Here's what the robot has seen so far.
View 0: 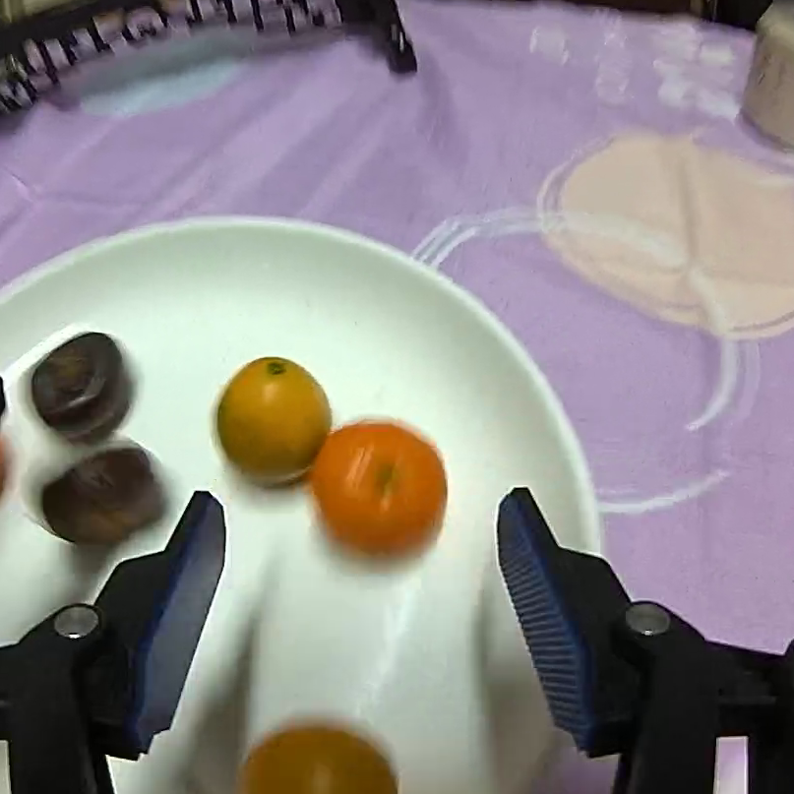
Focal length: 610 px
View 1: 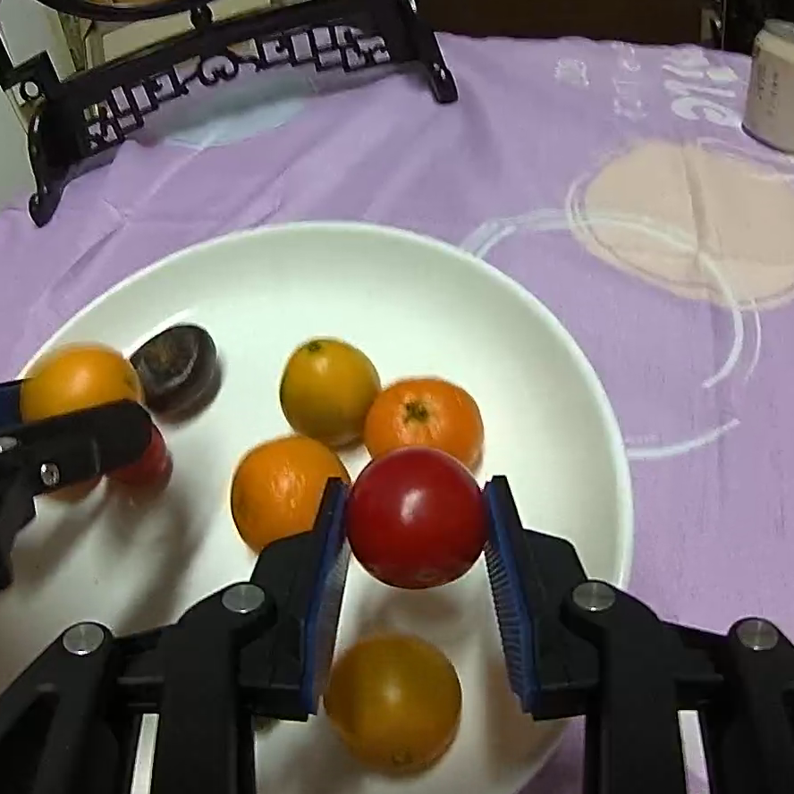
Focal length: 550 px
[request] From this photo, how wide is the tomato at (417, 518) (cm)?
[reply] 2.8 centimeters.
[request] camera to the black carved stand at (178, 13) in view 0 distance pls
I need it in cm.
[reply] 39.8 centimeters.
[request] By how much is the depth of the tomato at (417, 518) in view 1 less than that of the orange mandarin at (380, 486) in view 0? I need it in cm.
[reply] 5.2 centimeters.
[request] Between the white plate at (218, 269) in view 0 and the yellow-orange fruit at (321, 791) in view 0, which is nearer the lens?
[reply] The yellow-orange fruit.
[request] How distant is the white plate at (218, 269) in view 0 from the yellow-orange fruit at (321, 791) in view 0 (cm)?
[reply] 18.4 centimeters.
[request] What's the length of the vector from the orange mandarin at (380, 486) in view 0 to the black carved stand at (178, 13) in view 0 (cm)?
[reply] 41.1 centimeters.
